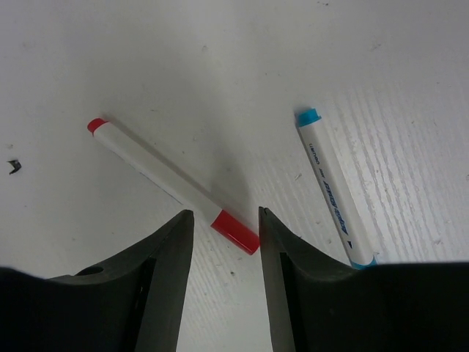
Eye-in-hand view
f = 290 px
Align with the thin red-white pen at (165, 179): left or right? Tell me briefly.

From what I can see, left.

Operator check: the blue-white pen at (332, 188) left or right of TCP? Answer in a sentence.

Pretty sure it's right.

